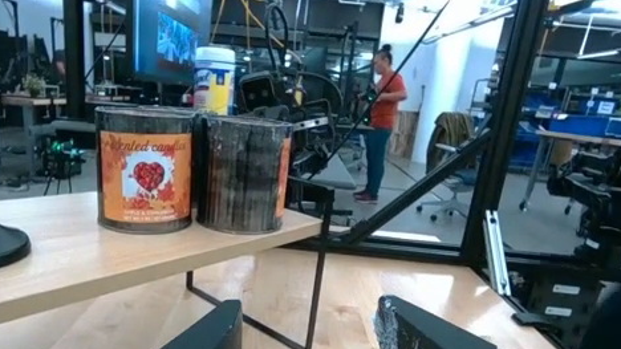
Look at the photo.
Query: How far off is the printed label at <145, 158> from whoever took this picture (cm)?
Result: 31.1 cm
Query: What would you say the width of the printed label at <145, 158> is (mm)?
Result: 65 mm
